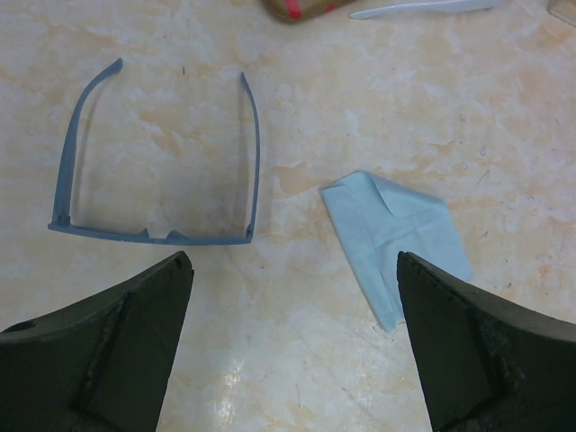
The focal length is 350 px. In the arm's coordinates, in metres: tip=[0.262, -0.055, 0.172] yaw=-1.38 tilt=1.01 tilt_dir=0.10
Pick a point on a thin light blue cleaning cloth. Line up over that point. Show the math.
Thin light blue cleaning cloth: at (381, 218)
Going straight down, the gripper lands at: (271, 262)
Error right in the image ≈ 0.099 m
Error up in the image ≈ 0.040 m
Image right, in the arm's axes = (cos(yaw), sin(yaw)) = (cos(-1.38), sin(-1.38)) = (0.190, -0.982)
Image up, in the arm's axes = (-sin(yaw), cos(yaw)) = (0.982, 0.190)
Move = error right × image right + error up × image up = 0.099 × (0.190, -0.982) + 0.040 × (0.982, 0.190) = (0.058, -0.090) m
Target = tip + move = (0.262, -0.055) + (0.058, -0.090) = (0.320, -0.145) m
Distance to move = √(0.058² + (-0.090)²) = 0.107 m
Lined up before the move (within 0.02 m)? 0.107 ≥ 0.02, so no
